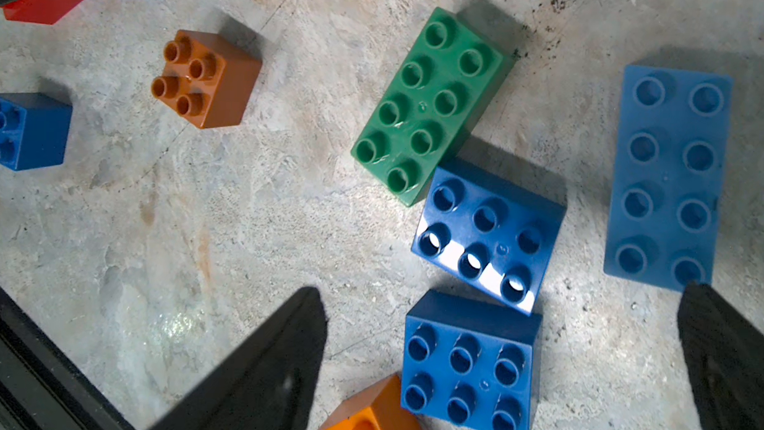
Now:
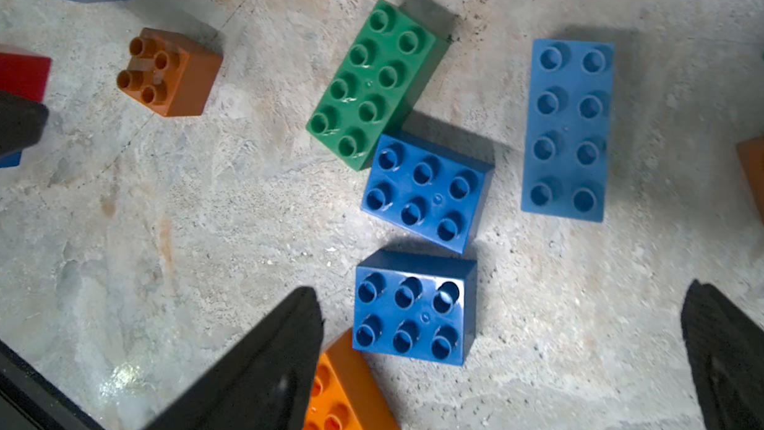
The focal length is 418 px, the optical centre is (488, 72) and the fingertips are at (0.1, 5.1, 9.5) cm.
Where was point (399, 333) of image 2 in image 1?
[455, 400]
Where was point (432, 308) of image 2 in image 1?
[493, 375]
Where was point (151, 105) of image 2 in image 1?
[187, 116]
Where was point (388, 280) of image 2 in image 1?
[442, 335]
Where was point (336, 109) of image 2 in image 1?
[386, 135]
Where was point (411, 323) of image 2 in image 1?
[467, 389]
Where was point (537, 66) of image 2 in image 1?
[632, 99]
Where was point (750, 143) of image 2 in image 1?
out of view
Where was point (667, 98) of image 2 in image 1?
out of view
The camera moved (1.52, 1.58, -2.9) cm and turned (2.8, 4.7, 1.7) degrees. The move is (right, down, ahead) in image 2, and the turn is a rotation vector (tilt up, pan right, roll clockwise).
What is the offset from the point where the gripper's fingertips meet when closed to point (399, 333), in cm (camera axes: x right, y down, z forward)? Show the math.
Match in image 1: (455, 400)
Lens distortion: small
With the camera's turn undone = (455, 400) rotated by (-2.8, -4.7, -1.7) degrees = (429, 439)
Shift in y = 439 - 333 = 106 px
Pixels from centre = 439 - 72 = 367 px
Depth = (focal length · move down - pixels from centre · move ahead) / shift = (418 · 1.58 - 367 · (-2.9)) / 106 = (660.44 - (-1064.3)) / 106 = 1724.74 / 106 = 16.3 cm
Right of the camera ≈ -3.5 cm
Down from the camera ≈ 9.6 cm
Offset = (right, down, depth) - fingertips = (-3.5, 9.6, 16.3) - (0.1, 5.1, 9.5) = (-3.6, 4.5, 6.8) cm
Between the fingers? no
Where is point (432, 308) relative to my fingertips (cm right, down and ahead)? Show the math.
Match in image 1: (493, 375)
Lens distortion: small
With the camera's turn undone = (493, 375) rotated by (-2.8, -4.7, -1.7) degrees = (468, 408)
Shift in y = 408 - 308 = 100 px
Pixels from centre = 408 - 72 = 336 px
Depth = (focal length · move down - pixels from centre · move ahead) / shift = (418 · 1.58 - 336 · (-2.9)) / 100 = (660.44 - (-974.4)) / 100 = 1634.84 / 100 = 16.3 cm
Right of the camera ≈ -2.2 cm
Down from the camera ≈ 8.6 cm
Offset = (right, down, depth) - fingertips = (-2.2, 8.6, 16.3) - (0.1, 5.1, 9.5) = (-2.3, 3.5, 6.8) cm
Between the fingers? no
